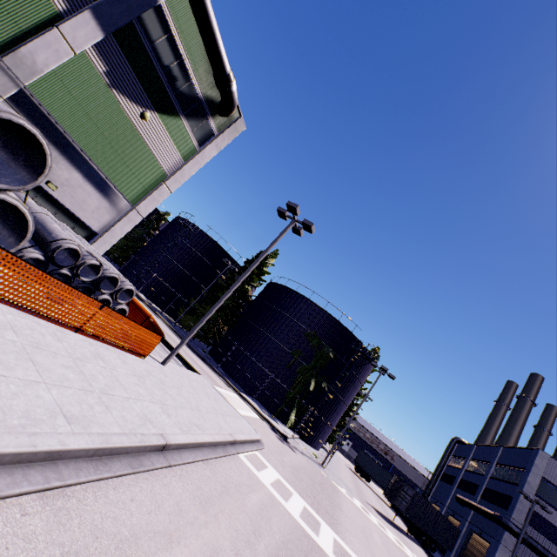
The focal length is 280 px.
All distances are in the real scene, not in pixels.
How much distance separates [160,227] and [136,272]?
16688mm

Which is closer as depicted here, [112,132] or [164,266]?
[112,132]

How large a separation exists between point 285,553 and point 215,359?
2697 cm

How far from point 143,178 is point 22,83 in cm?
641

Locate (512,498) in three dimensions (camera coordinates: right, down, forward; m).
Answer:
(24.29, 22.85, 28.95)

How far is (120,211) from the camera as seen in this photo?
16.9 m

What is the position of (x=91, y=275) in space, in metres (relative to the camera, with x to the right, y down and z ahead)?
(-7.67, -0.13, 11.44)

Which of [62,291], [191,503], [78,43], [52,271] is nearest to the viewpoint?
[191,503]

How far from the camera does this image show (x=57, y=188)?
13.7 metres

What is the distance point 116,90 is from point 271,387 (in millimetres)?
26580

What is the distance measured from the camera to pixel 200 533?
5203 mm

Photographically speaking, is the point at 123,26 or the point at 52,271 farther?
the point at 123,26

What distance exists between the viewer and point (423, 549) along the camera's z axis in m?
27.6

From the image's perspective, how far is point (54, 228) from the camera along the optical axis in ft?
34.5

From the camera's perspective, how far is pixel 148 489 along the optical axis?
204 inches

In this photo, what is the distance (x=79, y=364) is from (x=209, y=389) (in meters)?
9.78

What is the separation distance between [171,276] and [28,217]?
31.7 metres

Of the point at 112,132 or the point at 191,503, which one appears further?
the point at 112,132

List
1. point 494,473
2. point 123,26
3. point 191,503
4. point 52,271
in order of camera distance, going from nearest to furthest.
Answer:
point 191,503, point 52,271, point 123,26, point 494,473

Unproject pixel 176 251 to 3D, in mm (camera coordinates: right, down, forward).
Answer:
(-14779, -3962, 40250)

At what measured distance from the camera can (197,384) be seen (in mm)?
14406

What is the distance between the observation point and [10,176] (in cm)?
821

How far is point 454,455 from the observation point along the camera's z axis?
48.0 m
